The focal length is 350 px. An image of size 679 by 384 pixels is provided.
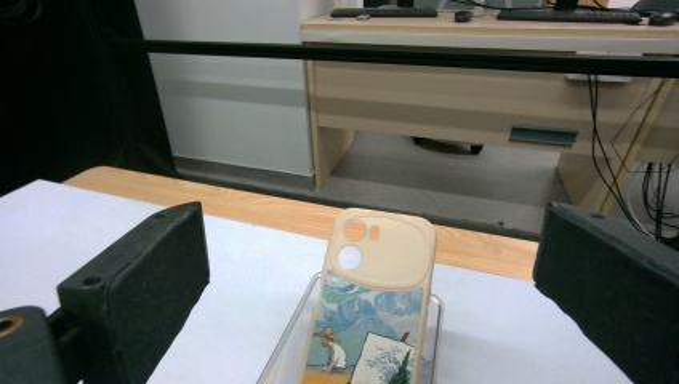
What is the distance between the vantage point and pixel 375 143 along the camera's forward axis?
2.167m

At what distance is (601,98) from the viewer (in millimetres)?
1129

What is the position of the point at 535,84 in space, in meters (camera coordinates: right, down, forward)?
(0.670, -0.367, 1.177)

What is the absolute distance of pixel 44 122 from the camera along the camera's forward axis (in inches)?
50.92

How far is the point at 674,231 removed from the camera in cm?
129.9

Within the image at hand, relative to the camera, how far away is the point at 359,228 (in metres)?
0.273

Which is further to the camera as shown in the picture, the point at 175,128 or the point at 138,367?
the point at 175,128

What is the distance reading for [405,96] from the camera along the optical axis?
4.459 ft

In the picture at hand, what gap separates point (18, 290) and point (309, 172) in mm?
1338

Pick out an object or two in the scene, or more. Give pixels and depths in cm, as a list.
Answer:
- phone case [369, 306]: 24.9 cm

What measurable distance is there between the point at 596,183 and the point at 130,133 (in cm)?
190.8

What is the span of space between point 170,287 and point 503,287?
35.6 cm

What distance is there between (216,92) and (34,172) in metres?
0.765

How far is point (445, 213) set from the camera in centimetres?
153.0

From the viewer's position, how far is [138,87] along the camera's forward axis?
139.6 cm

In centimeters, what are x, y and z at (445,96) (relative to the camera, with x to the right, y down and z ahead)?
(40.3, -35.6, 130.4)

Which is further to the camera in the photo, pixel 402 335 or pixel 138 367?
pixel 402 335

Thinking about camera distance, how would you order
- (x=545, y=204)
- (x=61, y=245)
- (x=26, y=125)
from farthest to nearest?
(x=545, y=204) > (x=26, y=125) > (x=61, y=245)
